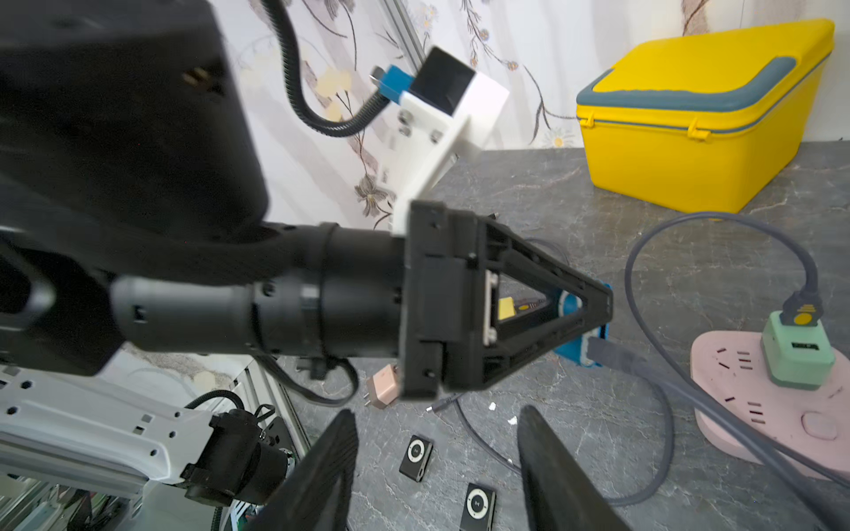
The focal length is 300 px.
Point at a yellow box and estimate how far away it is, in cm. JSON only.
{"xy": [695, 115], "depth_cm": 32.2}
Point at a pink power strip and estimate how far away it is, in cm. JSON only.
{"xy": [783, 421], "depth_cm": 22.7}
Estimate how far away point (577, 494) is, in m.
0.063
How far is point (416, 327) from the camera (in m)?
0.102
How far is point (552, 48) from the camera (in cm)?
56.0
